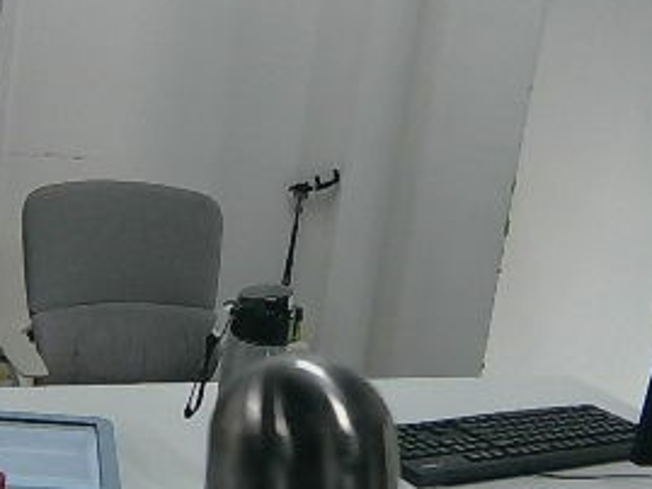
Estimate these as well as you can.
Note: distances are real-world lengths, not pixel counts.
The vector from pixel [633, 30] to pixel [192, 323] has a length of 1.15 m.
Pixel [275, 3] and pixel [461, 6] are 0.51 m apart.
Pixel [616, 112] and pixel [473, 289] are 0.50 m apart.
